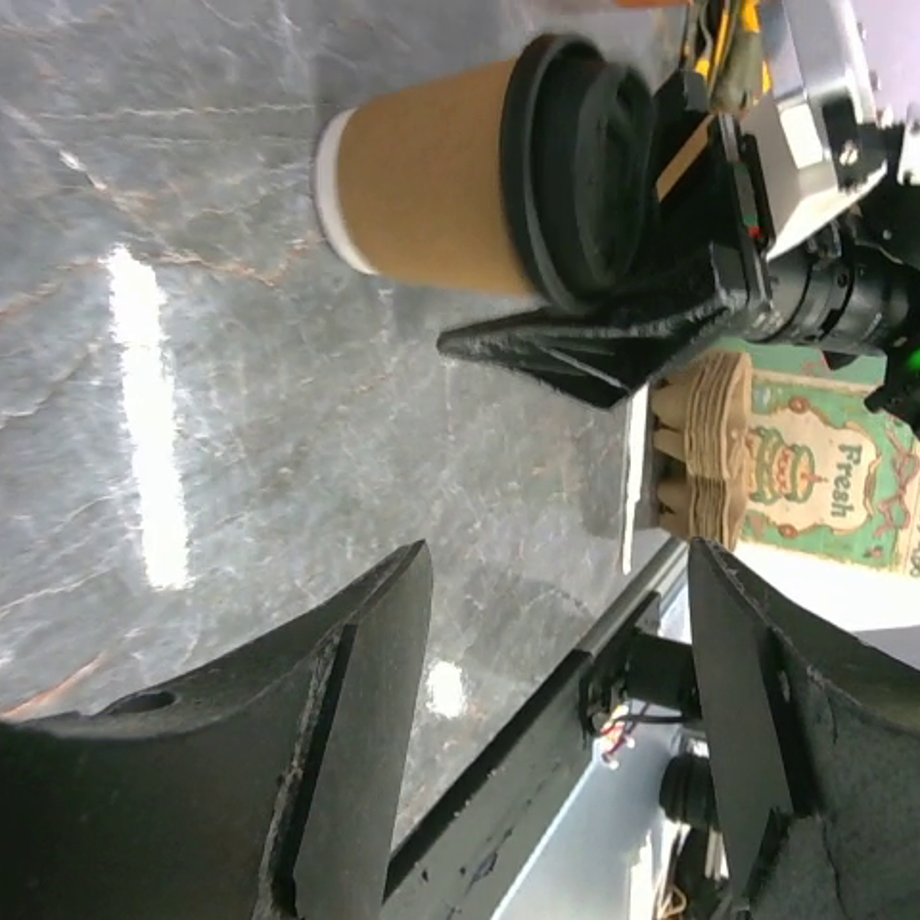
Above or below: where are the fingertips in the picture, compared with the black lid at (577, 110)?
Below
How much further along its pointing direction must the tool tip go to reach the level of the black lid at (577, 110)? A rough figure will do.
14cm
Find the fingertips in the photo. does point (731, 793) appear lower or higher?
Lower
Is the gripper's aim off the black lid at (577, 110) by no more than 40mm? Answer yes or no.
Yes
